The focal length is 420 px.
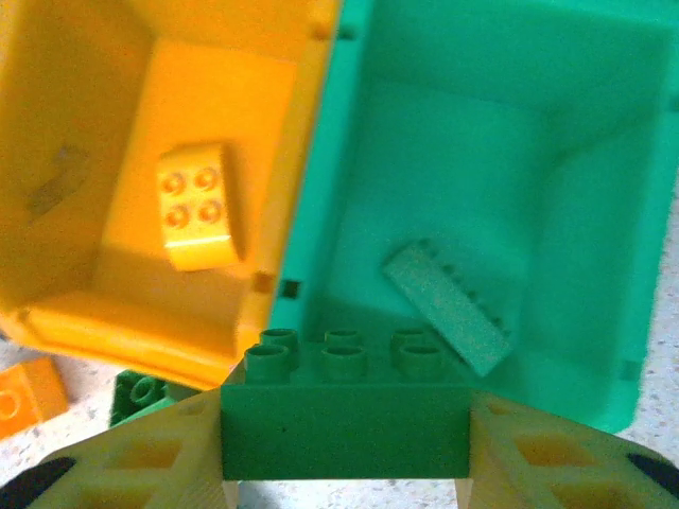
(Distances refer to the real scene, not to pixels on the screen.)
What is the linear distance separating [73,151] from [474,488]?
0.663 feet

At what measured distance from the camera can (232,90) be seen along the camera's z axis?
0.219 meters

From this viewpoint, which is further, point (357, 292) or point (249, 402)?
point (357, 292)

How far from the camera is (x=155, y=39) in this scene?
22.1cm

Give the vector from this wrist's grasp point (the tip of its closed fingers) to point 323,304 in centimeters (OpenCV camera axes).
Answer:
(-1.0, -1.2, 11.4)

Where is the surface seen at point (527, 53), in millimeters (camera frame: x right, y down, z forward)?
(75, -82, 164)

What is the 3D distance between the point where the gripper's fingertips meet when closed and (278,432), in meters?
0.022

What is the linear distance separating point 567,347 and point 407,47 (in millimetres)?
140

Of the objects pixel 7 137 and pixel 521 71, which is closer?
pixel 7 137

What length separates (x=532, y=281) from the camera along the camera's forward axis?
200 millimetres

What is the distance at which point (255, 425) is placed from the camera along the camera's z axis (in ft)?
0.248

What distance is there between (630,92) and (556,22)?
38 millimetres

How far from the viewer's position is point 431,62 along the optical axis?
0.615 ft

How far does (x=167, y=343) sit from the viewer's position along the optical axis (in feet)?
0.568

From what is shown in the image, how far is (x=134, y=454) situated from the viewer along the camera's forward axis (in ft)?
0.229

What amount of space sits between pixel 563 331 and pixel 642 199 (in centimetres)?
5.7

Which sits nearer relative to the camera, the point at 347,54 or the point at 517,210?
the point at 347,54

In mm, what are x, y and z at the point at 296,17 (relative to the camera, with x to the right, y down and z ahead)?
(-19, -103, 176)

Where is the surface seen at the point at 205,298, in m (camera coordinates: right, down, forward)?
(-0.070, 0.021, 0.214)

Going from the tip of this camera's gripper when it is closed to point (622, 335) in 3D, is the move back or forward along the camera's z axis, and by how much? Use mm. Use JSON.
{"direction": "forward", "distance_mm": 39}

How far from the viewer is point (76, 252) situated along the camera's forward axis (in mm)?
201

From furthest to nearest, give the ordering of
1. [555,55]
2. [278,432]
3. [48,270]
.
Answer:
1. [48,270]
2. [555,55]
3. [278,432]

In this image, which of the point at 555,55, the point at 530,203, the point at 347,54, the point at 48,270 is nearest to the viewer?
the point at 347,54

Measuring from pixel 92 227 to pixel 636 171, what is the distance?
0.777ft

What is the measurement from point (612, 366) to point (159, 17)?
0.798ft

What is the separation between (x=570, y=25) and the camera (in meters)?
0.144

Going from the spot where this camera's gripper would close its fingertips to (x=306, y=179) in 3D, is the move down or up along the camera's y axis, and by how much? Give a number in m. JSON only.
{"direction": "up", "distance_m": 0.061}
